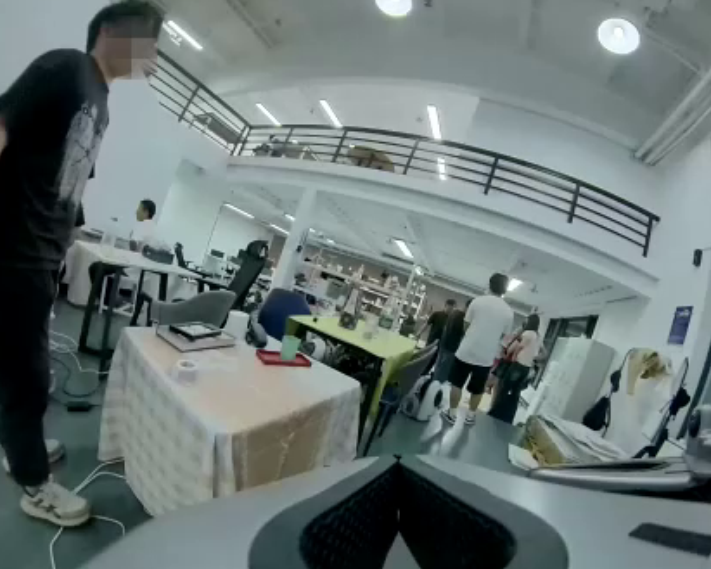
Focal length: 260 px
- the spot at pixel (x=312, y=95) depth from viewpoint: 4.63 meters
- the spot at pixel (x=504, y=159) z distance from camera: 3.43 meters
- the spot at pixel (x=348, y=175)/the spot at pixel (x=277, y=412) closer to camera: The spot at pixel (x=277, y=412)
